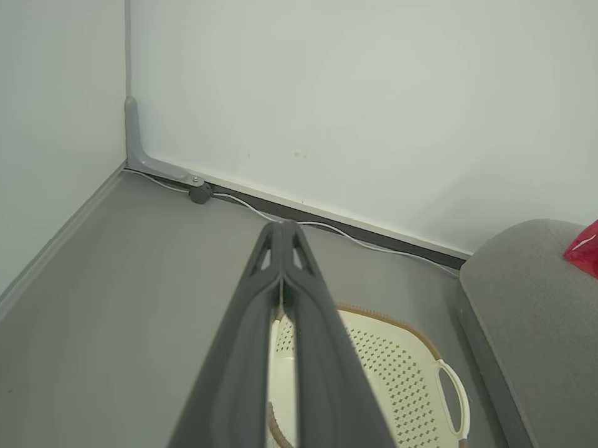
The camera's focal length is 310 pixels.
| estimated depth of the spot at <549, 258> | 53.4 cm |
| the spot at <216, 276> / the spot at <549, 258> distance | 58.1 cm |
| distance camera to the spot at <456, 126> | 63.2 cm |
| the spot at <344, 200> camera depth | 76.1 cm |
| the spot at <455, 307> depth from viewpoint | 76.7 cm |
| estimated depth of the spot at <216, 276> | 59.4 cm |
